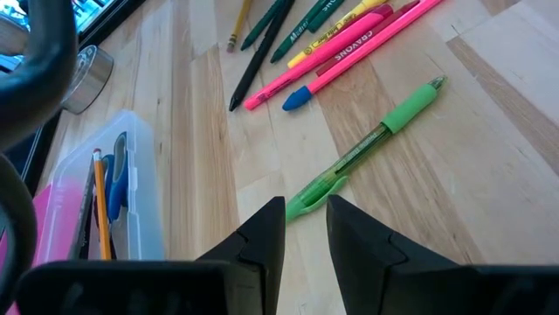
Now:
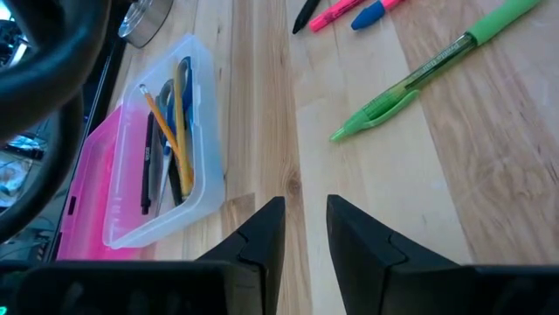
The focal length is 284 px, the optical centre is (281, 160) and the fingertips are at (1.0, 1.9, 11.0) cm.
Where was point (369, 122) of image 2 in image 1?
[305, 208]
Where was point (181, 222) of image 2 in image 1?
out of view
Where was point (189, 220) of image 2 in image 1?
out of view
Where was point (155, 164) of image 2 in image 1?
[90, 252]
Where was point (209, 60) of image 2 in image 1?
[148, 135]
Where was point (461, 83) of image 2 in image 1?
[384, 168]
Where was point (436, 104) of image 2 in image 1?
[364, 189]
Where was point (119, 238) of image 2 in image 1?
out of view
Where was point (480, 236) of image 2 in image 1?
out of view
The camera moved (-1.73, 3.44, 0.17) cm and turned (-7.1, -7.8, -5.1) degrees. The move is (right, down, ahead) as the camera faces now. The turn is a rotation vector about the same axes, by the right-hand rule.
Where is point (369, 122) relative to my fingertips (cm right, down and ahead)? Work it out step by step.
Same point in image 1: (305, 208)
Lens distortion: small
Without the rotation = (305, 208) rotated by (7.1, 7.8, 5.1) degrees = (341, 177)
Parallax in y = 177 − 122 = 55 px
Pixels from centre = 177 − 160 = 17 px
Depth = (focal length × move down − pixels from centre × move ahead) / parallax = (284 × 3.44 − 17 × 0.17) / 55 = (976.96 − 2.89) / 55 = 974.07 / 55 = 17.7 cm
Right of the camera = (x − centre x) × depth / focal length = (369 − 281) × 17.7 / 284 = 5.5 cm
Down from the camera = (y − centre y) × depth / focal length = (122 − 160) × 17.7 / 284 = -2.4 cm
From the fingertips = (right, down, depth) − fingertips = (5.5, -2.4, 17.7) − (1.0, 1.9, 11.0) = (4.5, -4.3, 6.7) cm
If I closed now, would that point be between the fingertips? no
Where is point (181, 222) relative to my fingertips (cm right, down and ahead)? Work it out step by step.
Same point in image 1: out of view, so can't triangulate
Depth by eye ≈ 23.5 cm
Right of the camera = (x − centre x) × depth / focal length = (181 − 281) × 23.5 / 284 = -8.3 cm
Down from the camera = (y − centre y) × depth / focal length = (222 − 160) × 23.5 / 284 = 5.1 cm
From the fingertips = (right, down, depth) − fingertips = (-8.3, 5.1, 23.5) − (1.0, 1.9, 11.0) = (-9.3, 3.2, 12.5) cm
If I closed now, would that point be between the fingertips? no
